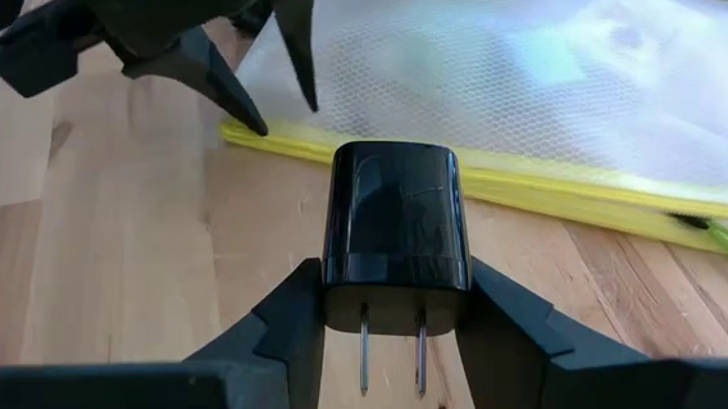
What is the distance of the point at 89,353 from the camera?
0.179 metres

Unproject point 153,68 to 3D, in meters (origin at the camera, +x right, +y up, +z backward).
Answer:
(-0.093, 0.060, -0.179)

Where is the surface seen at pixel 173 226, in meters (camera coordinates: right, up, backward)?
(-0.099, -0.011, -0.212)

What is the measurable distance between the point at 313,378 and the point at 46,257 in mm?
193

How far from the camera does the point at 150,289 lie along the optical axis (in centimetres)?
19.5

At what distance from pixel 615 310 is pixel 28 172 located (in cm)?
31.5

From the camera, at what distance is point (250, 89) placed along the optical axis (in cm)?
25.5

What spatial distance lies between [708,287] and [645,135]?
0.094m

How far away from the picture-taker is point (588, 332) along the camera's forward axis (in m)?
0.066

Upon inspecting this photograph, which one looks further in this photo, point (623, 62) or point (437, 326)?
point (623, 62)

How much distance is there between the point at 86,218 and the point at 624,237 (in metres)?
0.281

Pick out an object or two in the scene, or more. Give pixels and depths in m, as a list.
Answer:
- black wall charger plug (395, 221): 0.086 m

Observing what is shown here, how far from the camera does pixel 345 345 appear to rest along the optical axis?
184 mm

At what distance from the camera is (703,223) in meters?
0.217

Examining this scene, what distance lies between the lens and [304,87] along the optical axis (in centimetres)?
22.0

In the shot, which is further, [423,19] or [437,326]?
[423,19]

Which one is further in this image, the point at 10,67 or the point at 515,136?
the point at 515,136

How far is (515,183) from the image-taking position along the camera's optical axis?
8.83 inches
